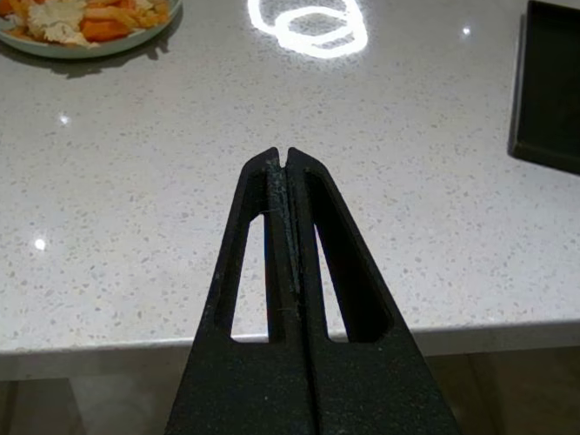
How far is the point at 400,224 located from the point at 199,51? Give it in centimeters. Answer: About 26.7 centimeters.
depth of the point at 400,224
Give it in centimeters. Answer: About 42.5 centimeters.
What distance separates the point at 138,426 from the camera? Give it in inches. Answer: About 46.3 inches.
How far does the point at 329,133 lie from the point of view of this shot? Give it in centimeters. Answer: About 48.4 centimeters.
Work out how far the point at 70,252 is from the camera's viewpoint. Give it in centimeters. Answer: About 37.6 centimeters.
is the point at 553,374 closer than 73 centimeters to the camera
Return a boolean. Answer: False
